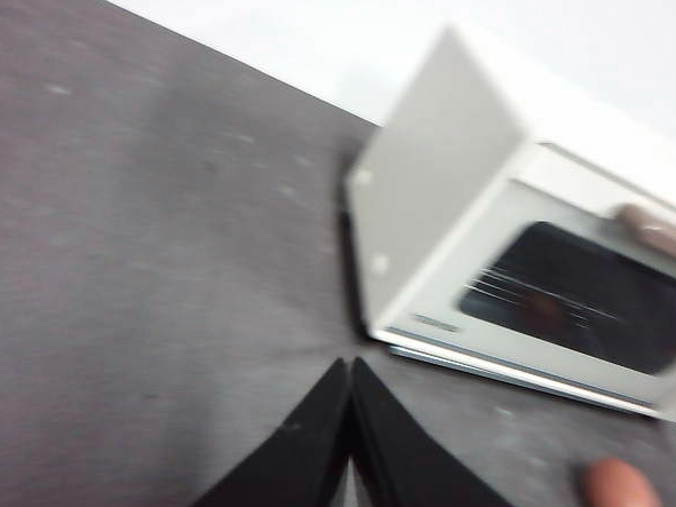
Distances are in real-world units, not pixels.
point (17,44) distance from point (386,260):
0.396 meters
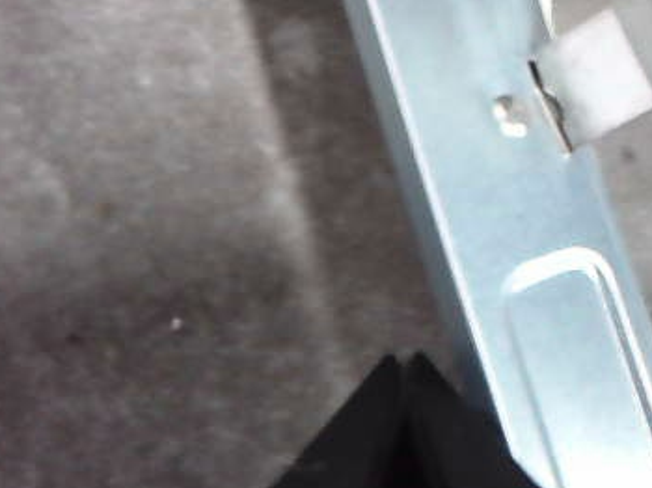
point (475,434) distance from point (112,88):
0.078 meters
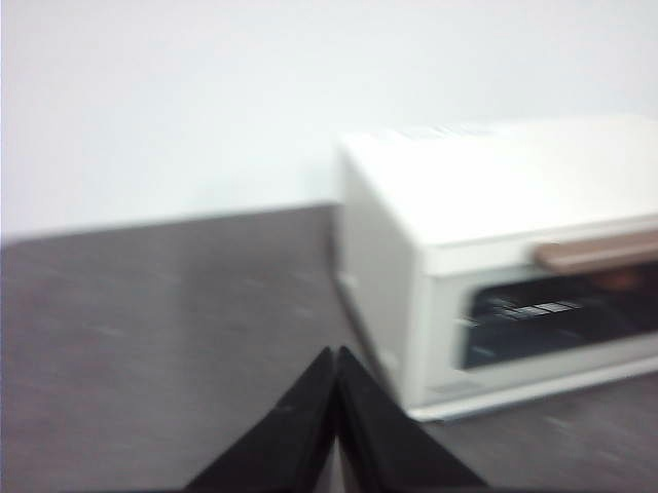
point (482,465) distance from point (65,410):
0.377 meters
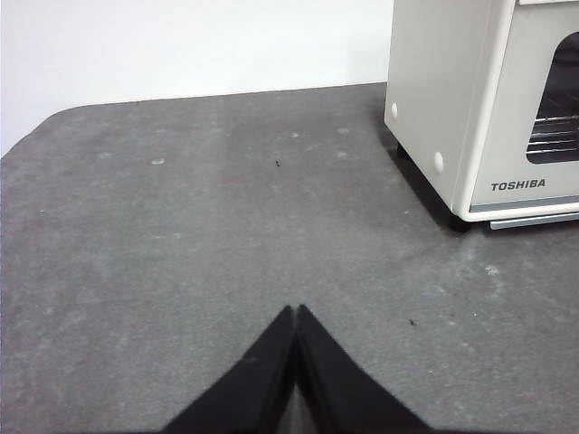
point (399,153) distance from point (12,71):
0.603 meters
